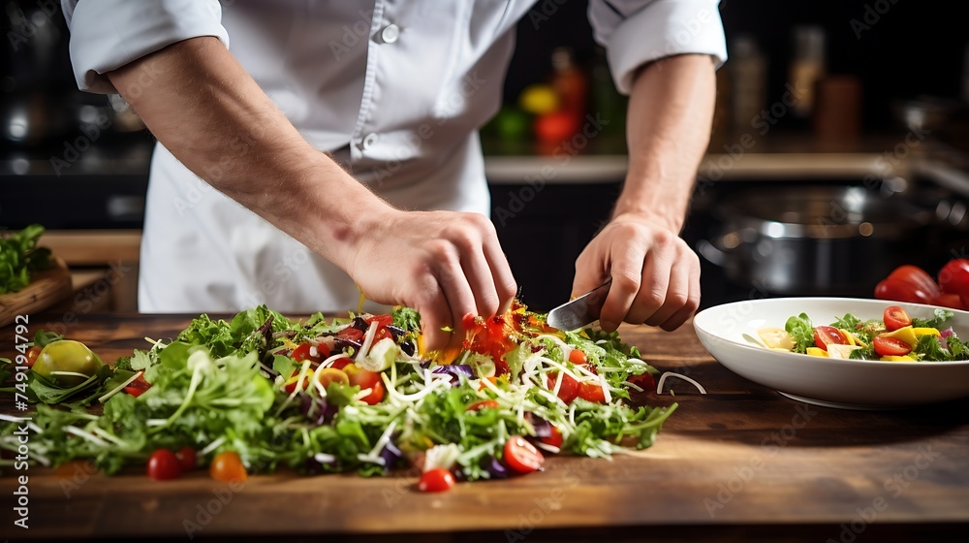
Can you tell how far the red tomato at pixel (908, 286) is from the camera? About 1.24 meters.
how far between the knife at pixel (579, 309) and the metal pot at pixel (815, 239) About 0.67 meters.
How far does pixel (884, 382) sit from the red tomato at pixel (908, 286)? About 0.26 meters.
